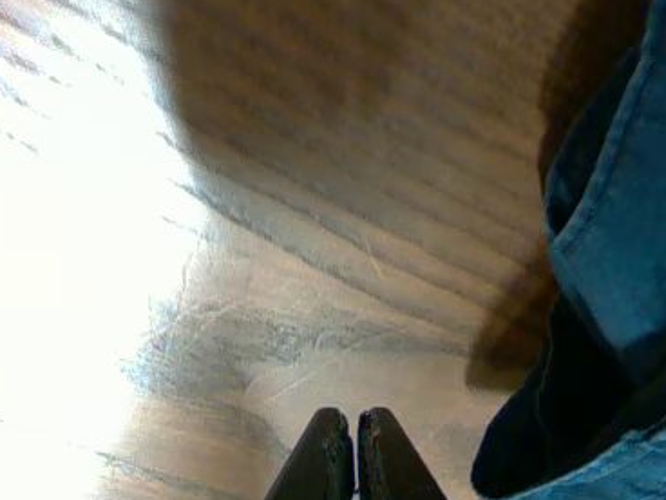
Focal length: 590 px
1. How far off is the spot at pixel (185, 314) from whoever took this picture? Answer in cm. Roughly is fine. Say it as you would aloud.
Fourteen centimetres
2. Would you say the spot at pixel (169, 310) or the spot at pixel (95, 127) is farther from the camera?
The spot at pixel (169, 310)
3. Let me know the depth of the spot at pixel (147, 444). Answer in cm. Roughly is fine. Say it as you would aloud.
Sixteen centimetres
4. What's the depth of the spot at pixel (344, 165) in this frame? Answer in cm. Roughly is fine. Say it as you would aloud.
Thirteen centimetres
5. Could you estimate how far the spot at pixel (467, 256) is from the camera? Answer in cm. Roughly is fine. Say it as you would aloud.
Fourteen centimetres
